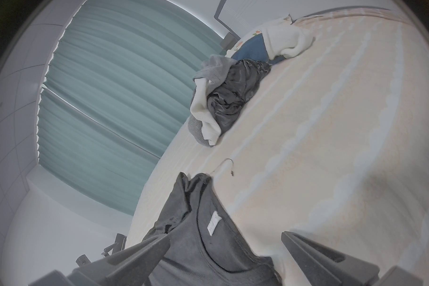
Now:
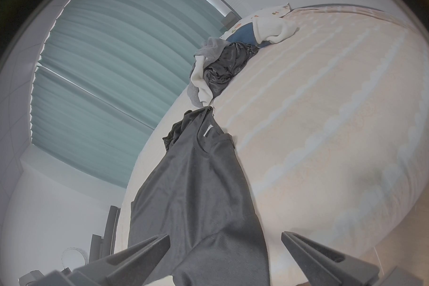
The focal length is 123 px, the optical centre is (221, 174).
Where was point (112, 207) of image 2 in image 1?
[118, 235]
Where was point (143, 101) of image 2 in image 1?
[147, 129]
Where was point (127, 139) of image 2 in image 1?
[132, 167]
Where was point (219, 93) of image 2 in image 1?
[230, 127]
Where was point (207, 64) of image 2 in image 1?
[211, 89]
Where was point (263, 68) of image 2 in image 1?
[290, 91]
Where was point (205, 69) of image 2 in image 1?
[208, 95]
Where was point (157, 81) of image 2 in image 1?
[160, 108]
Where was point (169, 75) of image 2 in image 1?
[172, 102]
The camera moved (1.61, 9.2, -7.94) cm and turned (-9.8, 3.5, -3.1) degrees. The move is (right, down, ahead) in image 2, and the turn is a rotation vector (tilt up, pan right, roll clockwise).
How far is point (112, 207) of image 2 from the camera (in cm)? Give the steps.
Same point in image 1: (118, 235)
Lens distortion: too large to triangulate
Depth by eye ~ 188.1 cm
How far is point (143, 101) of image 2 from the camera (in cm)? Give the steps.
Same point in image 1: (147, 129)
Lens distortion: too large to triangulate
Depth by eye ~ 127.4 cm
